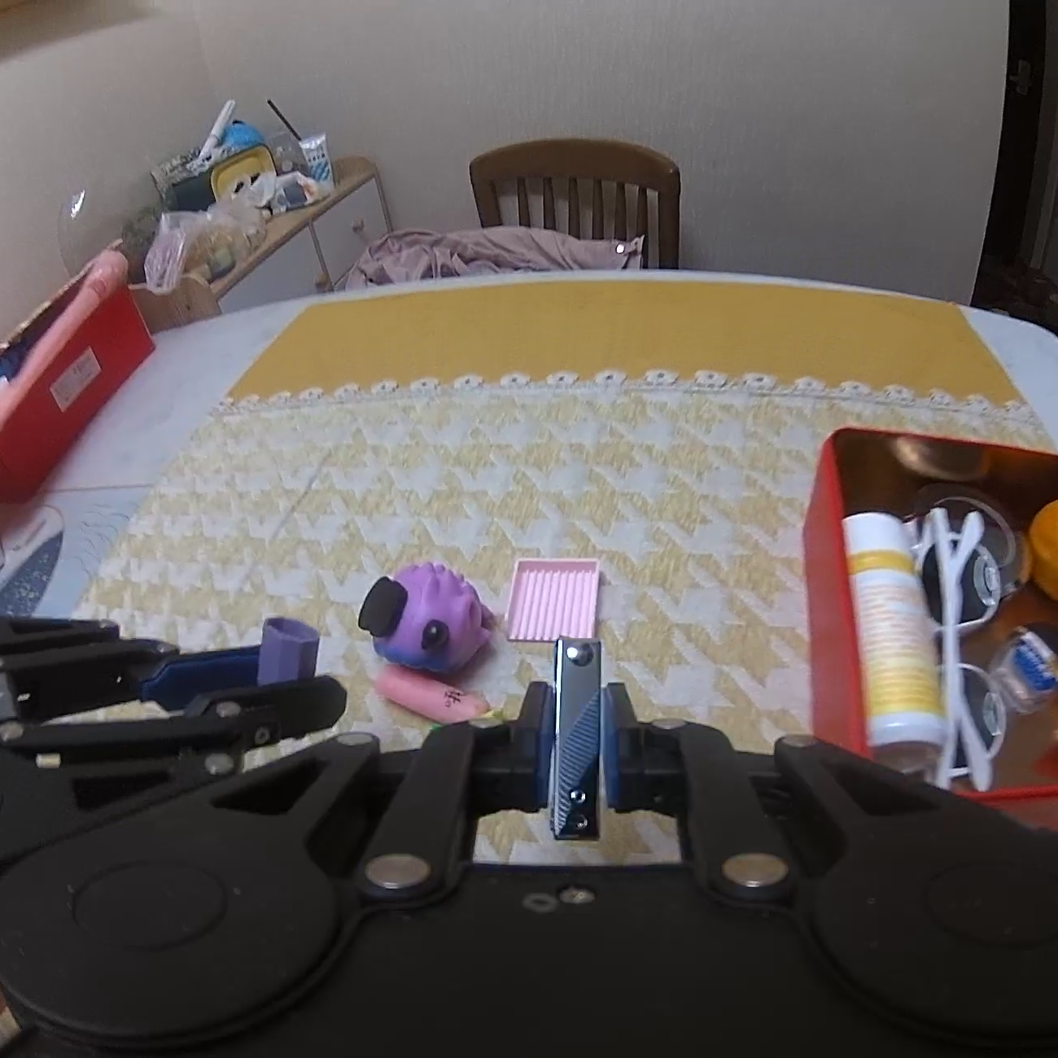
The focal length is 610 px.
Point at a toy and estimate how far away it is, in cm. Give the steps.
Location: (426, 618)
Edges: (382, 577), (467, 661)
Apparent span = sqrt((467 - 382)^2 + (661 - 577)^2) = 120 px
Physical span ≈ 5.2 cm
Depth = focal length * physical span / apparent span = 610 * 5.2 / 120 = 26.4 cm
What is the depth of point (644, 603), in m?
0.293
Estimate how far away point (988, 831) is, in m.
0.055
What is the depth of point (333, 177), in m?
0.967
